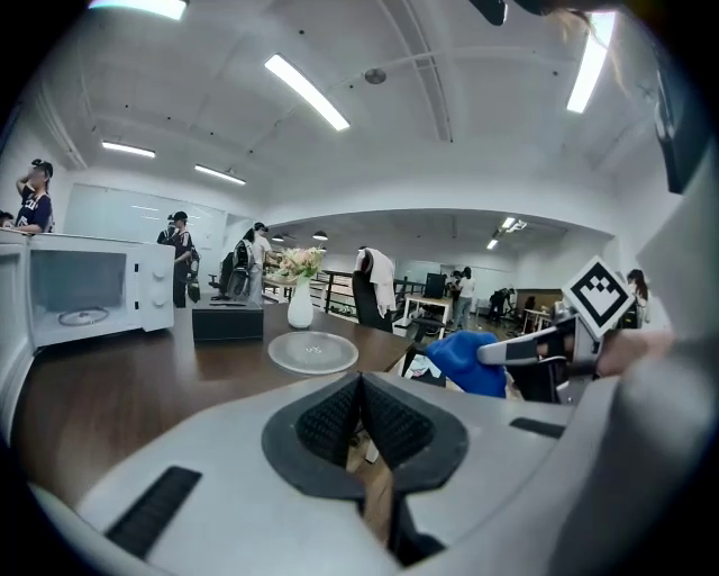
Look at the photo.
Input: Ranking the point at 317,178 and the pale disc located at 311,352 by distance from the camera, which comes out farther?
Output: The point at 317,178 is farther.
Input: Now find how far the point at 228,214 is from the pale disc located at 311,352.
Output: roughly 553.8 cm
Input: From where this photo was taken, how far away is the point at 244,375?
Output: The camera is 30.0 cm from the point at 244,375.
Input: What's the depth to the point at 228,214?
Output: The camera is 396.3 cm from the point at 228,214.
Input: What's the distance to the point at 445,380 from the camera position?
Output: The camera is 91.8 cm from the point at 445,380.
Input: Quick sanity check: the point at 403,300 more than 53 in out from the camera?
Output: yes
